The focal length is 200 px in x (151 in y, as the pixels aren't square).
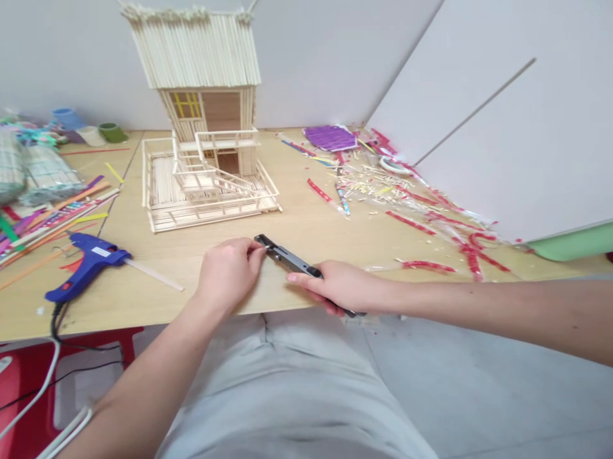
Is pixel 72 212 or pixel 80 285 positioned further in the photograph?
pixel 72 212

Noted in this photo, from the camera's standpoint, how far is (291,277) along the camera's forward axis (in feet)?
0.86

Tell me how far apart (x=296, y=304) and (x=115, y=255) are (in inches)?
11.04

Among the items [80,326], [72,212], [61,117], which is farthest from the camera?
[61,117]

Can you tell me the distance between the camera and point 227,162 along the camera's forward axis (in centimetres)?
43.7

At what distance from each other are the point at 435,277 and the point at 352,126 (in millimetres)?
579

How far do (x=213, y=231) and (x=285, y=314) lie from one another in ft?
0.91

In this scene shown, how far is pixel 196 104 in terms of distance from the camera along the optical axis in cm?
26.9

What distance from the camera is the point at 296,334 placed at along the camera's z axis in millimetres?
376

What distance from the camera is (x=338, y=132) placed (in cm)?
61.2

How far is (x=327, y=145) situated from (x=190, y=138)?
372 mm

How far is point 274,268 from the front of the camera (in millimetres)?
315

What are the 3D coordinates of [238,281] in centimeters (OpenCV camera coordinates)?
(-7.9, 8.1, 22.2)

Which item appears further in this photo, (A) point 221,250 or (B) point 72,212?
(B) point 72,212

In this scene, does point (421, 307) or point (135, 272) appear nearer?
point (421, 307)

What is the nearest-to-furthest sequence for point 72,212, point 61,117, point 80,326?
point 80,326, point 72,212, point 61,117

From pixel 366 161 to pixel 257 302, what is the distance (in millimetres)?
522

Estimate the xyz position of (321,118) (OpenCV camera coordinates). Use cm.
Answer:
(3.9, -45.4, 63.9)

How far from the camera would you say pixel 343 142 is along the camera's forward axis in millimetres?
577

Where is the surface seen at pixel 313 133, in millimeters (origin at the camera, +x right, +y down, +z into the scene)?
(15, -371, 600)

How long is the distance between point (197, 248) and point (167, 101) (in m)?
0.29

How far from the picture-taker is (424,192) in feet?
1.71

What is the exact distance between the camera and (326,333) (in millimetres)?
377
